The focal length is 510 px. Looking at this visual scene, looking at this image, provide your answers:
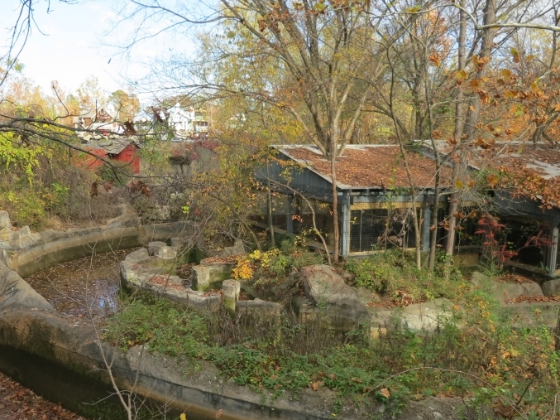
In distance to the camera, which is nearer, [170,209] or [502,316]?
[502,316]

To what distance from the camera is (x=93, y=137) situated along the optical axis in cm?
283

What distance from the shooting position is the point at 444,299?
34.4 ft

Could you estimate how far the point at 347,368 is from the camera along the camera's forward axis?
629 centimetres

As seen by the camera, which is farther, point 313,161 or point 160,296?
point 313,161

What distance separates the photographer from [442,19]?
1059 cm

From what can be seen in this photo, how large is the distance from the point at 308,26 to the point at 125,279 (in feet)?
26.2

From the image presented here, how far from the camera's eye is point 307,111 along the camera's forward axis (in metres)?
17.2

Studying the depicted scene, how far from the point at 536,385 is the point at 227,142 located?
10451 mm

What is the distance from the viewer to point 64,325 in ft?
23.9

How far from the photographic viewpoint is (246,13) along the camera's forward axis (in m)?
16.1

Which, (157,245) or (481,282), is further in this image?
(157,245)

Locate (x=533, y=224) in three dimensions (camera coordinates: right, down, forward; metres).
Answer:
(6.30, 0.39, 13.46)

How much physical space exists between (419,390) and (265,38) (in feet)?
30.8

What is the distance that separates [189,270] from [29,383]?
6.53 meters

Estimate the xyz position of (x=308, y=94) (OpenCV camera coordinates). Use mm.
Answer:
(669, -2887, 12954)

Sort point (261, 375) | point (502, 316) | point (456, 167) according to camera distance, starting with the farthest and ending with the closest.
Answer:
point (456, 167)
point (502, 316)
point (261, 375)

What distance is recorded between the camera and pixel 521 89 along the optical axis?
6.45 m

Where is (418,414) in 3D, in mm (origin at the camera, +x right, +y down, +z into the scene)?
(1494, 2221, 5629)

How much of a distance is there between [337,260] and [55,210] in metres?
11.5

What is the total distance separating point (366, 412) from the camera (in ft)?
18.8

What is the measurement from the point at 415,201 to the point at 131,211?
41.0ft

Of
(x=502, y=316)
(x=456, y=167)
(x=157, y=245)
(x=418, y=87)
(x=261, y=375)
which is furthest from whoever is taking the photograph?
(x=418, y=87)
